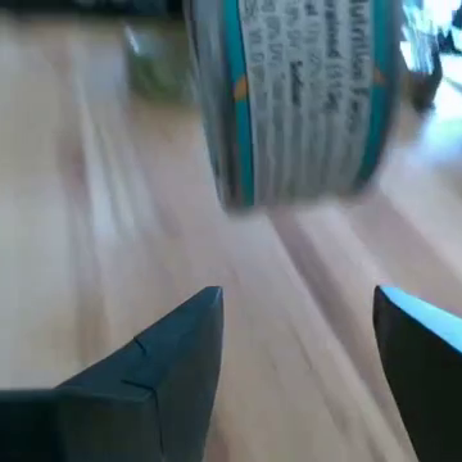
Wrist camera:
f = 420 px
offset to the tin at (295, 103), gripper frame: Left: 0.2 in, up: 2.0 in, back: 0.3 in.
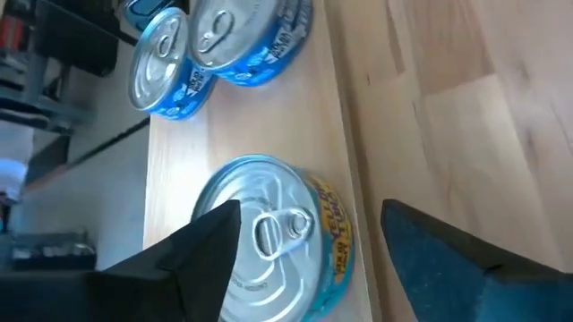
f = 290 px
offset to the silver-lidded tin at (278, 241), gripper frame: Left: 0.6 in, down: 0.7 in, forward: 0.3 in.
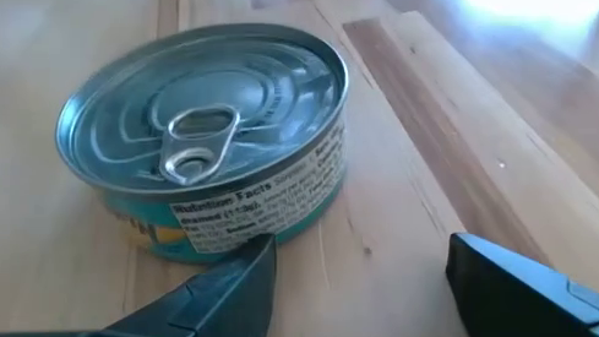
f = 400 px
offset to the tin at (207, 119), gripper frame: Left: 1.8 in, up: 1.3 in, forward: 0.5 in.
